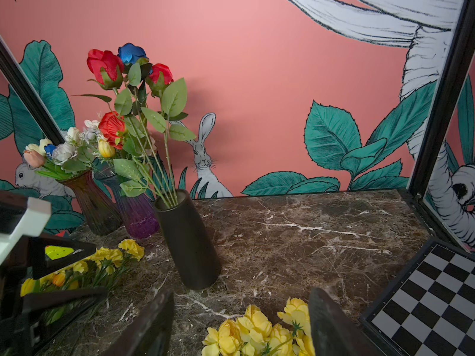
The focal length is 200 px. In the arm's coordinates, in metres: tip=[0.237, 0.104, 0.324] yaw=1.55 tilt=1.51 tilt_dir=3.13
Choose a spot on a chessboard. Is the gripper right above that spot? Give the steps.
Chessboard: at (446, 308)
Spot straight below the gripper: below the picture
Error right in the picture ≈ 0.276 m
Error up in the picture ≈ 0.125 m
Picture right, in the arm's axes = (cos(yaw), sin(yaw)) = (cos(1.55), sin(1.55)) = (0.021, 1.000)
Picture up, in the arm's axes = (-sin(yaw), cos(yaw)) = (-1.000, 0.021)
Move = error right × picture right + error up × picture up = 0.276 × (0.021, 1.000) + 0.125 × (-1.000, 0.021) = (-0.119, 0.279) m
New position = tip + move = (0.237, 0.104) + (-0.119, 0.279) = (0.118, 0.383) m
Length of the move = √((-0.119)² + 0.279²) = 0.303 m
Lined up (within 0.02 m)? 0.303 ≥ 0.02, so no
